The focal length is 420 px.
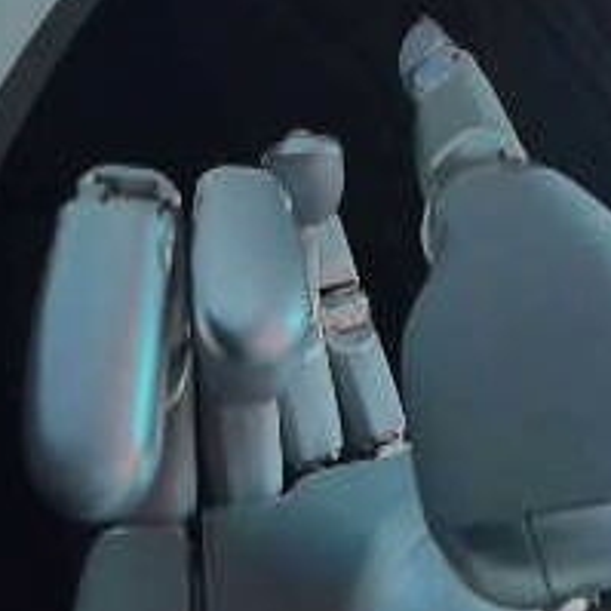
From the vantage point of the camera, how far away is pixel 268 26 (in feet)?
2.009

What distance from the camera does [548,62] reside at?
0.798 meters

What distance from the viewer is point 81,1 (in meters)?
0.231

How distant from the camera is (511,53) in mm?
765

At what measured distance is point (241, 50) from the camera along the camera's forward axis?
0.584 m

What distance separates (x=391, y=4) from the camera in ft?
2.244

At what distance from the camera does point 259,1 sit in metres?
0.597

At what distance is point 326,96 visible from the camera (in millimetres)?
649
